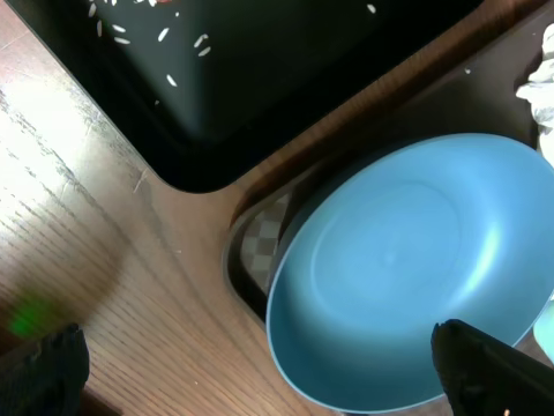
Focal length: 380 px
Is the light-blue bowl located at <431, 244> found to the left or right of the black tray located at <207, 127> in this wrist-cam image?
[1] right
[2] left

[1]

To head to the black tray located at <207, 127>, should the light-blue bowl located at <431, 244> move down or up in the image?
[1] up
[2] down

[1]

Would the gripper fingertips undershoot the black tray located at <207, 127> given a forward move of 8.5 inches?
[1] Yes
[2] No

[2]

